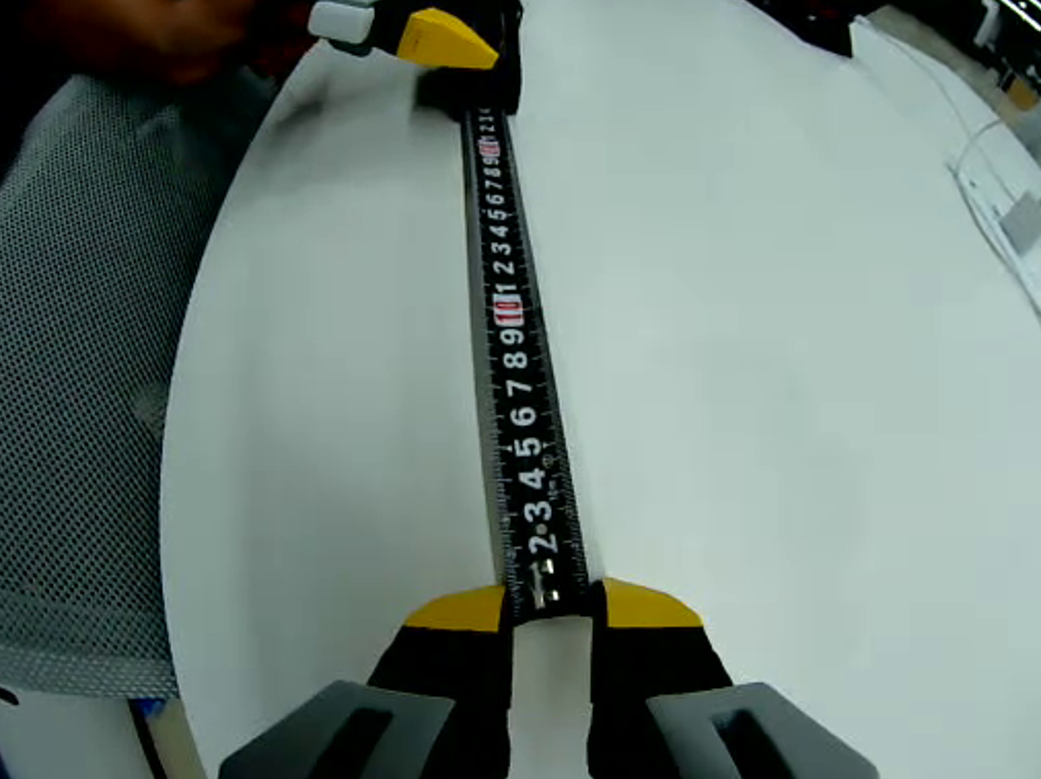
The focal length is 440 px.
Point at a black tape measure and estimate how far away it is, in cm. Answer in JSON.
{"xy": [544, 570], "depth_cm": 10.7}
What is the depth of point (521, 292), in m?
0.16
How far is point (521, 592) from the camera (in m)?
0.10
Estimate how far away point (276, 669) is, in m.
0.11
